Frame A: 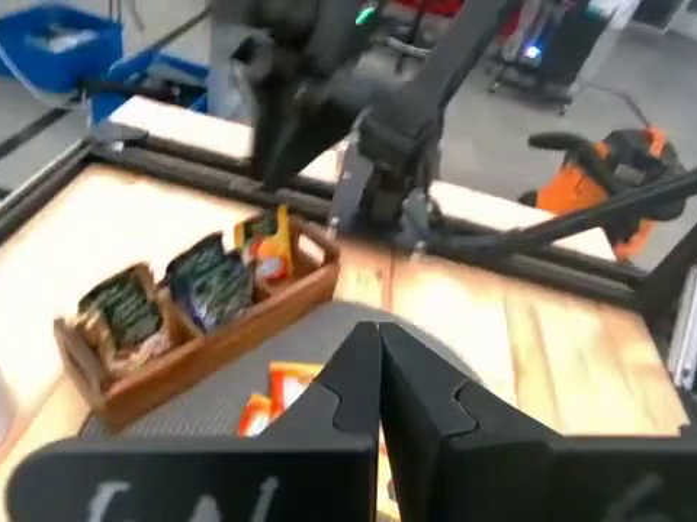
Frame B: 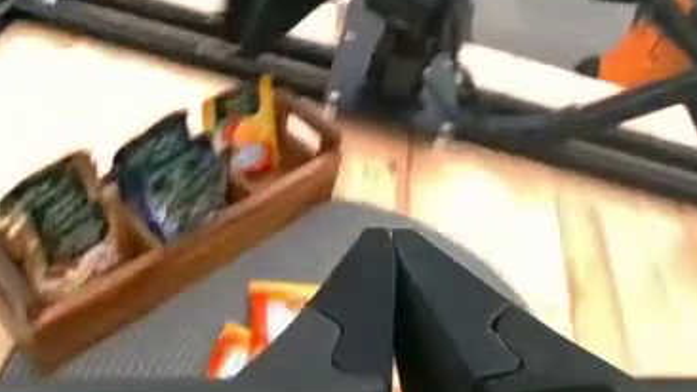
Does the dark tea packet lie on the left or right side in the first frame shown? left
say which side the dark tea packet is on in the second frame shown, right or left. left
